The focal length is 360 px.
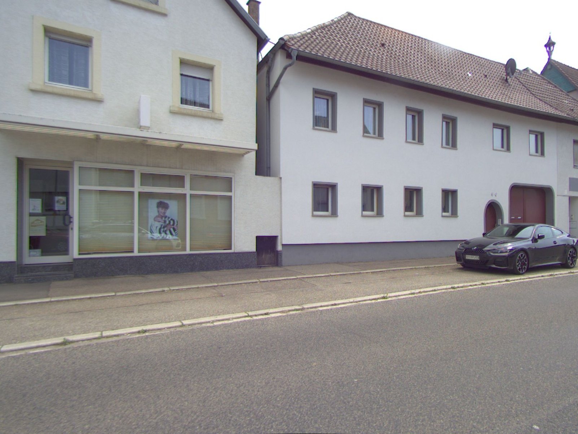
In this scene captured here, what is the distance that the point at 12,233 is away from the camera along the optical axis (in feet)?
25.6

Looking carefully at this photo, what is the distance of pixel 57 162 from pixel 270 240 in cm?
556

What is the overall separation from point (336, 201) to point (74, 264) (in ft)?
23.8

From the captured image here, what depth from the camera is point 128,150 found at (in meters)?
8.76

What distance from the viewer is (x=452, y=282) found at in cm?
807

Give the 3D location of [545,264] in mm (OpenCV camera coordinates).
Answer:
(8287, 1464, 11042)

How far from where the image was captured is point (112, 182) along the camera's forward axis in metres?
8.74

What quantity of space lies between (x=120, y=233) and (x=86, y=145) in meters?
2.08

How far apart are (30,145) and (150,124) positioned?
2.49m

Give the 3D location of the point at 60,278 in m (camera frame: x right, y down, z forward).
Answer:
(-4.92, 1.28, 7.95)

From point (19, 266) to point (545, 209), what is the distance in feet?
65.7

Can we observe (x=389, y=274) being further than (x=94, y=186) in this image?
Yes

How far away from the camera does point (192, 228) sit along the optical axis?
9.60 metres

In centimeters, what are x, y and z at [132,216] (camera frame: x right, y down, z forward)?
(-375, 0, 879)

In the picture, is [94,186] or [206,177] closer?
[94,186]

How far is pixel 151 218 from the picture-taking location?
9.15 metres

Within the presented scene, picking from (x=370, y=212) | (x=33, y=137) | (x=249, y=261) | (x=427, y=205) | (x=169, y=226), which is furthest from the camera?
(x=427, y=205)

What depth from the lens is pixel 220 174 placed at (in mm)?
9942

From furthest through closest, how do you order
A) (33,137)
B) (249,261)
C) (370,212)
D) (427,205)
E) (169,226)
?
(427,205)
(370,212)
(249,261)
(169,226)
(33,137)

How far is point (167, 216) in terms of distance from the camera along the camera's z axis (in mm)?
9314

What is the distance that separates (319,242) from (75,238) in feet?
21.3

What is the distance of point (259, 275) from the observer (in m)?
8.66

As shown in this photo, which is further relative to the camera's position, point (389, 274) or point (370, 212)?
point (370, 212)
